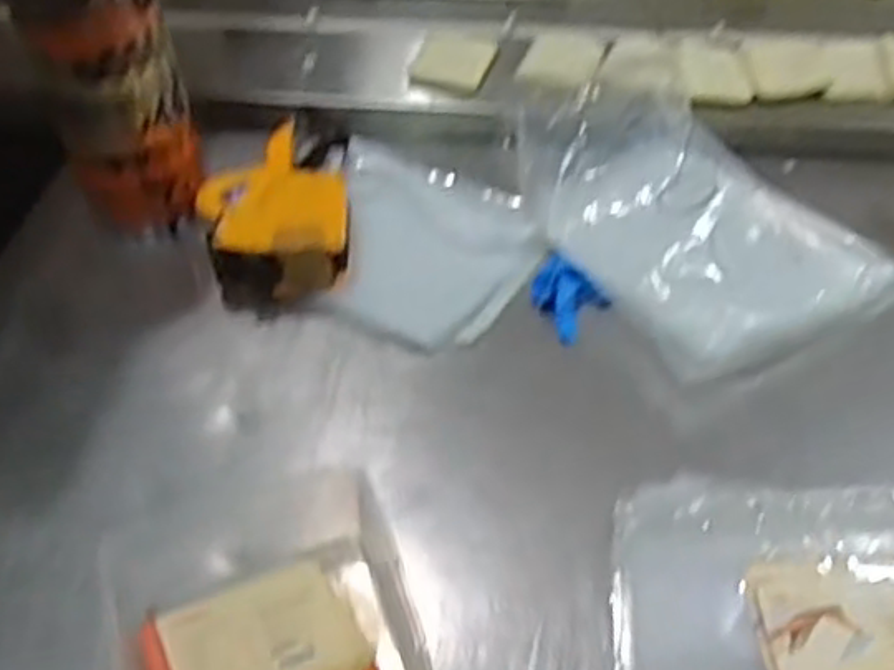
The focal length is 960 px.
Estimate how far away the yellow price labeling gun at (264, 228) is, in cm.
97.5
